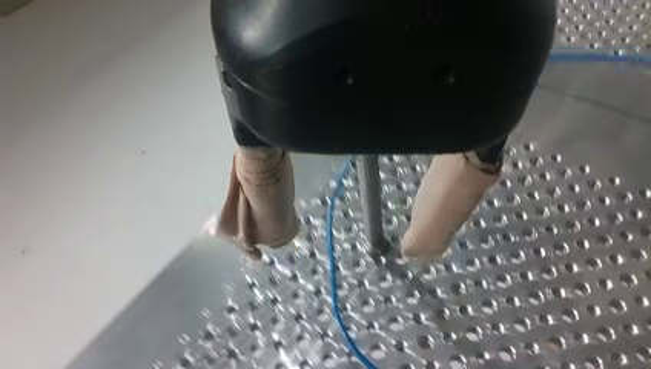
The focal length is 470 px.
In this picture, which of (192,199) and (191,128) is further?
(191,128)

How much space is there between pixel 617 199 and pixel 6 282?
42.6cm

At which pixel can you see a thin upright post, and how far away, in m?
[370,200], 0.270 m

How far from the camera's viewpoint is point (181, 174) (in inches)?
14.70

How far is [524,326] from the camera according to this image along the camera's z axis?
273mm

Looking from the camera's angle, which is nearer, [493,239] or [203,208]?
[493,239]

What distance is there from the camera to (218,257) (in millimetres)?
322

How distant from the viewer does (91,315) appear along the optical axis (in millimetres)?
307

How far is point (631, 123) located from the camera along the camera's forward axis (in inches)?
13.79

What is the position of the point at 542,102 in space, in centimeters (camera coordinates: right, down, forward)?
(16.9, -7.7, 37.4)

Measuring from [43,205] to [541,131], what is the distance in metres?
0.392

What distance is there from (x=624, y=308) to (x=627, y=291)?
11 mm

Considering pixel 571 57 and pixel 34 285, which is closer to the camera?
pixel 34 285

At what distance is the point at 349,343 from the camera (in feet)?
0.905

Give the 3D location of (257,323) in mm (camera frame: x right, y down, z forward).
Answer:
(-46, 77, 290)

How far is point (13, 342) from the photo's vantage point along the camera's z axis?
302 mm

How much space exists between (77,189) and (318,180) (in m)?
0.196

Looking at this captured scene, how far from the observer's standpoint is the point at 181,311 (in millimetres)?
301
